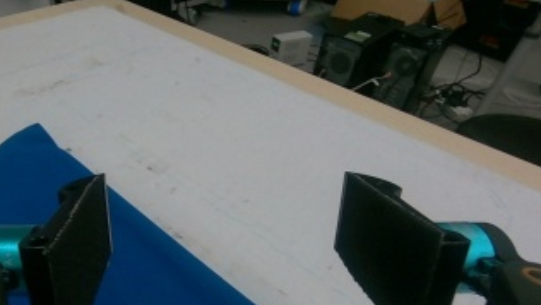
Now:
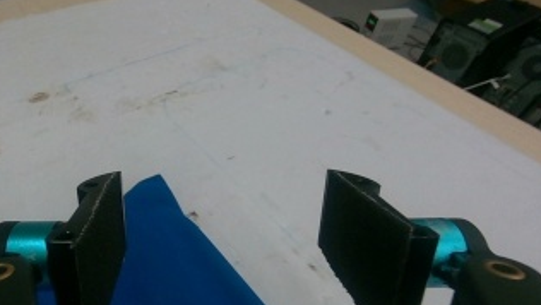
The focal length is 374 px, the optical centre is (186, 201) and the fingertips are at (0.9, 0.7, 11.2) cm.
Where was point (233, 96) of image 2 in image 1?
[106, 80]
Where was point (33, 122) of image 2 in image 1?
out of view
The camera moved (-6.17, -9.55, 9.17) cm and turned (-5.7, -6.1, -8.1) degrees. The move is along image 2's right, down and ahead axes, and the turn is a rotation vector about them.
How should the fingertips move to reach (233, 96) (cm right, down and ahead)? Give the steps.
Same point in image 1: (106, 80)
Lens distortion: small
Corrected for the turn = (106, 80) rotated by (5.7, 6.1, 8.1) degrees = (165, 32)
Shift in x = 165 - 233 = -68 px
Pixels from centre = 165 - 186 = -21 px
Depth = (focal length * move right - pixels from centre * move ahead) / shift = (374 * (-6.17) - (-21) * 9.17) / (-68) = (-2307.58 - (-192.57)) / (-68) = -2115.01 / (-68) = 31.1 cm
Right of the camera = (x - centre x) * depth / focal length = (233 - 186) * 31.1 / 374 = 3.9 cm
Down from the camera = (y - centre y) * depth / focal length = (96 - 201) * 31.1 / 374 = -8.7 cm
Offset = (right, down, depth) - fingertips = (3.9, -8.7, 31.1) - (0.9, 0.7, 11.2) = (3.0, -9.4, 19.9) cm
Between the fingers? no
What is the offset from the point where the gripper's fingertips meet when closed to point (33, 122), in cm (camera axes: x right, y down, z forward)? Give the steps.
Same point in image 1: out of view, so can't triangulate
Depth ~ 27.7 cm
Right of the camera = (x - centre x) * depth / focal length = (33 - 186) * 27.7 / 374 = -11.3 cm
Down from the camera = (y - centre y) * depth / focal length = (122 - 201) * 27.7 / 374 = -5.9 cm
Offset = (right, down, depth) - fingertips = (-11.3, -5.9, 27.7) - (0.9, 0.7, 11.2) = (-12.2, -6.6, 16.5) cm
Between the fingers? no
